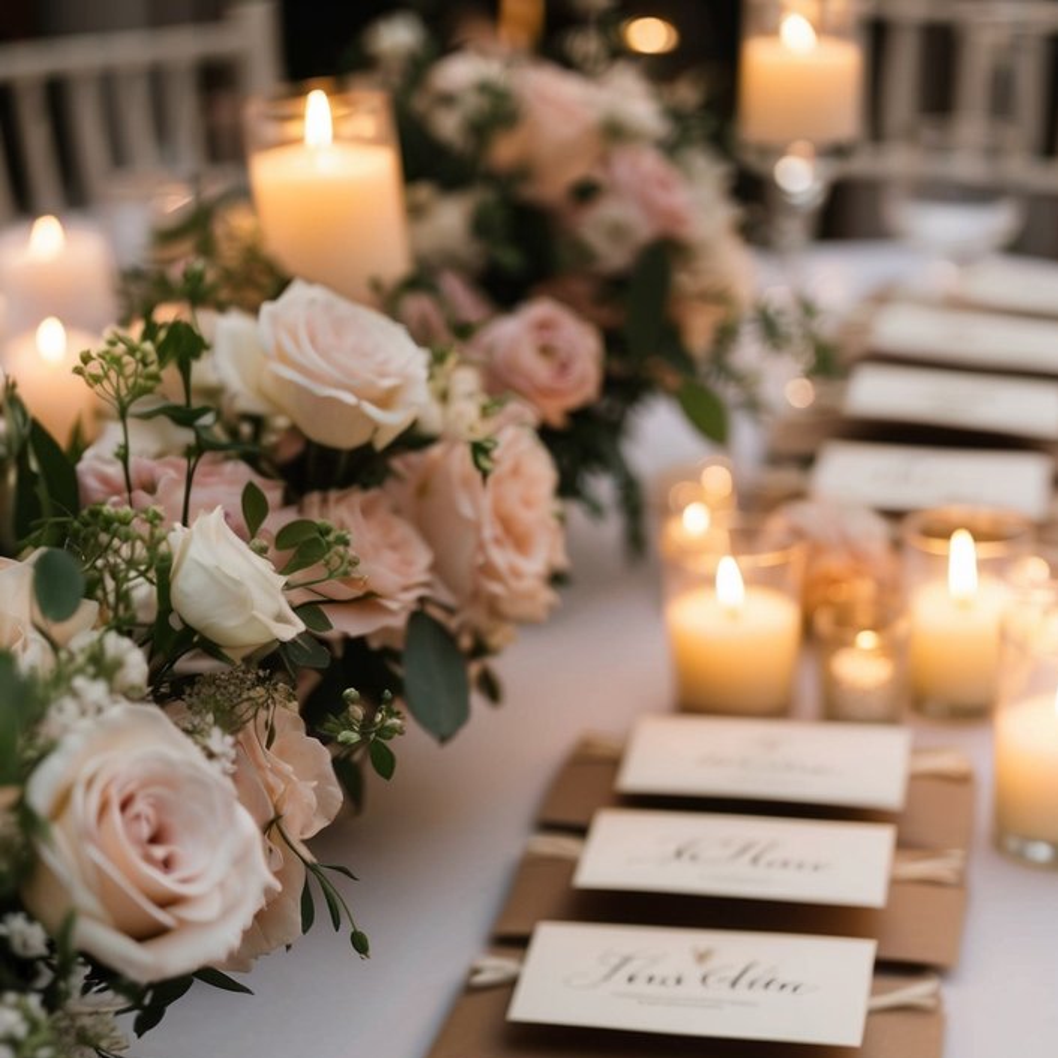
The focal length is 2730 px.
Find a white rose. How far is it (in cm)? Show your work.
Position in the image: (144, 845)
Endpoints: (83, 726), (203, 967)
Apparent size = sqrt((203 - 83)^2 + (967 - 726)^2) = 269 px
True size ≈ 5.9 cm
Depth = focal length * true size / apparent size = 2730 * 5.9 / 269 = 59.9 cm
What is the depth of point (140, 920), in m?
0.611
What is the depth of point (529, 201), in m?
1.084
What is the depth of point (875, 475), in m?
1.132
